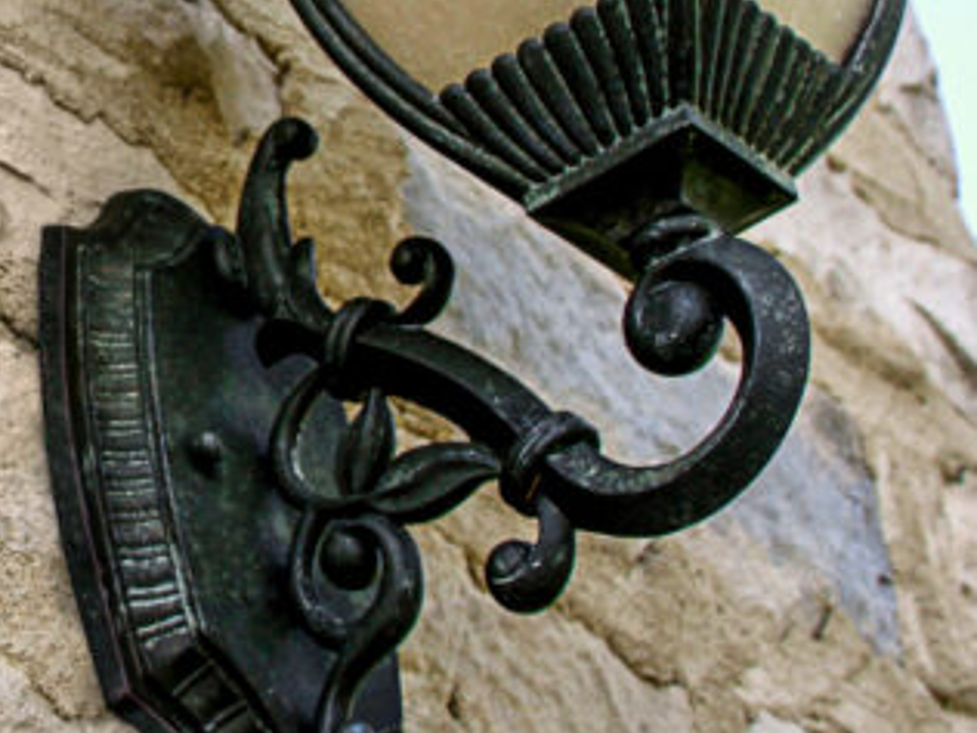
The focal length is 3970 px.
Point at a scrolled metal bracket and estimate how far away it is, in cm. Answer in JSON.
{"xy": [326, 496], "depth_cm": 112.5}
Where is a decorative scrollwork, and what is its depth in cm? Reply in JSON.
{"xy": [496, 422], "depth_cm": 108.3}
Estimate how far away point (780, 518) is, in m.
1.398
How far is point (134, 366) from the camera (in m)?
1.125
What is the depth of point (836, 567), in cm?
140.8
